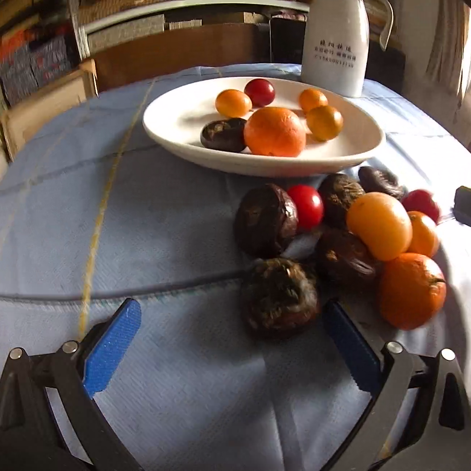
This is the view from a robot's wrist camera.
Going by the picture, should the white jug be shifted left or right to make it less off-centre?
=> left
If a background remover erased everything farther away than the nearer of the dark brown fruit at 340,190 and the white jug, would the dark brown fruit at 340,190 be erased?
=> no
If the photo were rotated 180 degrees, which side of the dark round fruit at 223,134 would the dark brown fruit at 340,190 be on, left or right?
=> left
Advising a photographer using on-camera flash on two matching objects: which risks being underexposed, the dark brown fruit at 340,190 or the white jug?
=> the white jug
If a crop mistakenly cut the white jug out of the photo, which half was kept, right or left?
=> left
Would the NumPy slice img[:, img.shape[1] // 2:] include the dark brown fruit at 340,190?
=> yes
